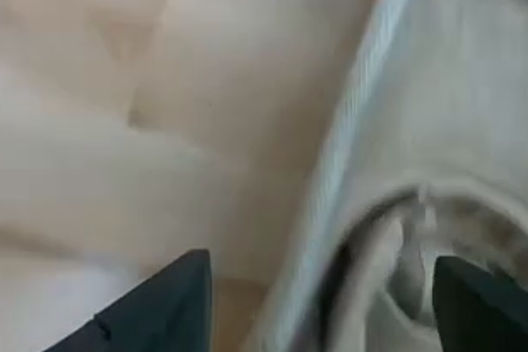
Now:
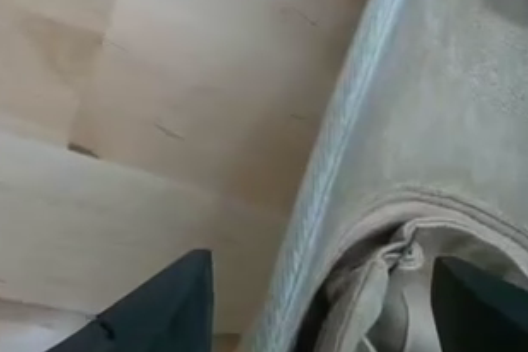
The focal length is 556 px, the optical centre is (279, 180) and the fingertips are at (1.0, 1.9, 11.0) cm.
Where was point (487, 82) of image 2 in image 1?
[500, 63]
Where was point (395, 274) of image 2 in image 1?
[410, 232]
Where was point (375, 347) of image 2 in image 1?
[392, 297]
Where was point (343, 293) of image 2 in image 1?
[362, 248]
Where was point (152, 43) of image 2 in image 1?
[197, 31]
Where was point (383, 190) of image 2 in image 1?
[400, 161]
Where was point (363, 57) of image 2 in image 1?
[375, 42]
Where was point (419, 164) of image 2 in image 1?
[434, 138]
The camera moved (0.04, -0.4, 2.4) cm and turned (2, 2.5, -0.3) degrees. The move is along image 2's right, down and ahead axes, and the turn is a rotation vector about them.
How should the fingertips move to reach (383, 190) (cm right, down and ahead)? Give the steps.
In image 1: (400, 161)
Lens distortion: small
Corrected for the turn = (400, 161) rotated by (-2, -2.5, 0.3) degrees = (375, 181)
Shift in y = 181 - 190 = -9 px, too small to triangulate
Depth by eye: about 15.0 cm
Right of the camera = (x - centre x) * depth / focal length = (383 - 279) * 15.0 / 556 = 2.8 cm
Down from the camera = (y - centre y) * depth / focal length = (190 - 180) * 15.0 / 556 = 0.3 cm
From the fingertips = (right, down, depth) - fingertips = (2.8, 0.3, 15.0) - (1.0, 1.9, 11.0) = (1.8, -1.6, 4.0) cm
Between the fingers? no
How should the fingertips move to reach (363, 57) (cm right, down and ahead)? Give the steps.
In image 1: (375, 42)
Lens distortion: small
Corrected for the turn = (375, 42) rotated by (-2, -2.5, 0.3) degrees = (350, 64)
Shift in x = 350 - 363 = -13 px
Pixels from centre = 350 - 279 = 71 px
Depth = (focal length * move right - pixels from centre * move ahead) / shift = (556 * 0.04 - 71 * 2.4) / (-13) = (22.24 - 170.4) / (-13) = -148.16 / (-13) = 11.4 cm
Right of the camera = (x - centre x) * depth / focal length = (363 - 279) * 11.4 / 556 = 1.7 cm
Down from the camera = (y - centre y) * depth / focal length = (57 - 180) * 11.4 / 556 = -2.5 cm
From the fingertips = (right, down, depth) - fingertips = (1.7, -2.5, 11.4) - (1.0, 1.9, 11.0) = (0.7, -4.4, 0.4) cm
Between the fingers? no
